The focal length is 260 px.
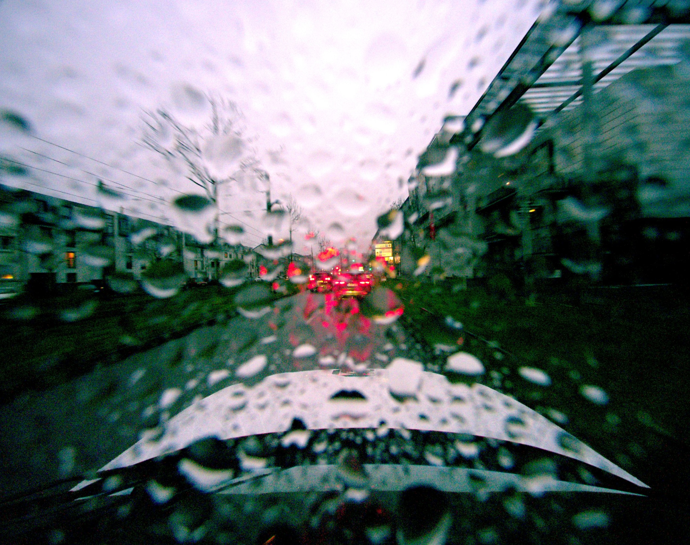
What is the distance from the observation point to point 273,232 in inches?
678

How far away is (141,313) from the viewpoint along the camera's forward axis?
33.0 feet

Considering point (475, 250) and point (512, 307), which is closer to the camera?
point (512, 307)

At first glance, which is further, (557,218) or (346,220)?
(346,220)

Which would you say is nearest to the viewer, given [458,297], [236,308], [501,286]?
[236,308]

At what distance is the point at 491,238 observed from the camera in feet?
81.1

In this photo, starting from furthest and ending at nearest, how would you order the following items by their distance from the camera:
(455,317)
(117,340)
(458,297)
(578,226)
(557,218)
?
(557,218) > (578,226) > (458,297) > (455,317) > (117,340)

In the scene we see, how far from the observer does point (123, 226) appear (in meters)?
43.3

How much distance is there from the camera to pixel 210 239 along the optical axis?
1103cm

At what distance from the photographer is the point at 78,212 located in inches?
1460

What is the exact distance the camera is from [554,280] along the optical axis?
19050 mm

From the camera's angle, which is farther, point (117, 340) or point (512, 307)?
point (512, 307)

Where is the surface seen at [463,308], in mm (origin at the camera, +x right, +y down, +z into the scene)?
(3966, 1270, 8987)

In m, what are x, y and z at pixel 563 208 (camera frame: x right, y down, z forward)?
(18.45, -5.34, 22.34)

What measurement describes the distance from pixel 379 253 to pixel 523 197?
74.6 feet

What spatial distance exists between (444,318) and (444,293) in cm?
803

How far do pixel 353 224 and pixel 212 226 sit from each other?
2143cm

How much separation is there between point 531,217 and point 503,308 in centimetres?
1652

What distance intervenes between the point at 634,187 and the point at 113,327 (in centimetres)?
2787

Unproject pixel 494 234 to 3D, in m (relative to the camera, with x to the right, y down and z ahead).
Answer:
(13.16, -3.31, 23.51)

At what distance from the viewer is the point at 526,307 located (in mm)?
8557

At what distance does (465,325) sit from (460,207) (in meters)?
9.58

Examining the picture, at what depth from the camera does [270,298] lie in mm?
14268
